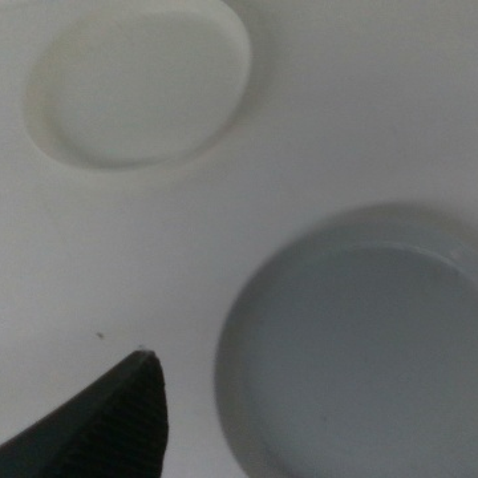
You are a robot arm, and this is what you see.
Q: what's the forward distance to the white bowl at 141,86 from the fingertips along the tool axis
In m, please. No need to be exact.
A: 0.39 meters.
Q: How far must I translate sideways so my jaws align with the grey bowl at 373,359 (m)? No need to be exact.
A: Right by 0.03 meters.
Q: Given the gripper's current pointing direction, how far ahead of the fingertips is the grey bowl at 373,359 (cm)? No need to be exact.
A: 21 centimeters.
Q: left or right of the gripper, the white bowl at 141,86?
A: Left.
